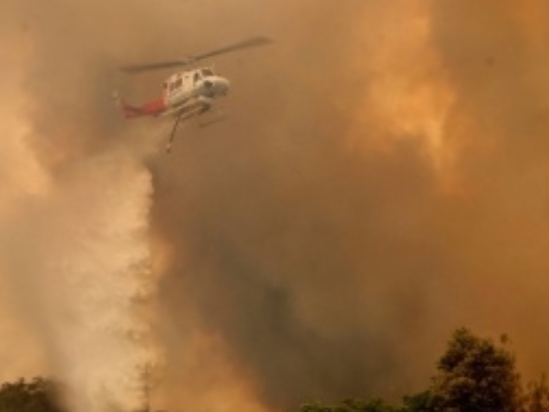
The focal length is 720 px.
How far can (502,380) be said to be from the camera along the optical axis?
30131 millimetres

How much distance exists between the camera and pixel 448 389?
30.4 m

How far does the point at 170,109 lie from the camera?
5651cm

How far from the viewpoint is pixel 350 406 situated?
134 feet
